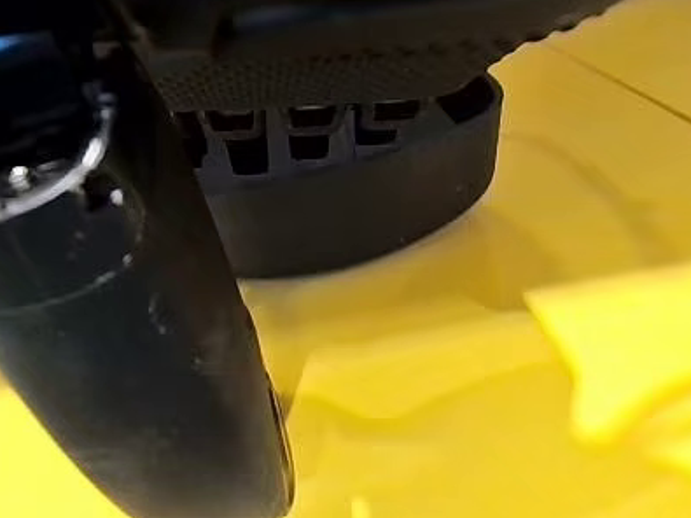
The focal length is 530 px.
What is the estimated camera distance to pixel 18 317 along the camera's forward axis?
5.3 centimetres

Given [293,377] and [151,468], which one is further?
[293,377]

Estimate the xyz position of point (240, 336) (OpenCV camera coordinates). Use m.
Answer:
(-0.014, 0.010, 0.069)

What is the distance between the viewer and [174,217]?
2.45 inches

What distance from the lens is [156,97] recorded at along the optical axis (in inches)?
2.50

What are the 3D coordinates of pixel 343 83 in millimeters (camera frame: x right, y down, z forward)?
(-1, -21, 65)

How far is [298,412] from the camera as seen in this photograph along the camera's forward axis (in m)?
0.143

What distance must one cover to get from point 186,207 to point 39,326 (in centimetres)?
2.3

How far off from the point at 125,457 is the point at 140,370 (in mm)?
13

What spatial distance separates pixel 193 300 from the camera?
6.2cm

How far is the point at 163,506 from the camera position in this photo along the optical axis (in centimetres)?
6.8

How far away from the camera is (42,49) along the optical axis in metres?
0.050

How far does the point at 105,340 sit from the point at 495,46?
0.176 feet

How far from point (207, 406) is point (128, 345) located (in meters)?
0.013

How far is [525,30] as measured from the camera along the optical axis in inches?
2.36

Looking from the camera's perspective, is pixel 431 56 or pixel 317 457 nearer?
pixel 431 56

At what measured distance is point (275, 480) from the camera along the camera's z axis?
3.09 inches

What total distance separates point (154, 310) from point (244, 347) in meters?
0.016

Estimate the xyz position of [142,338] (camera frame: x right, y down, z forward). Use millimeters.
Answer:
(-23, 9, 58)

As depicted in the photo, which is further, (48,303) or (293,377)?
(293,377)
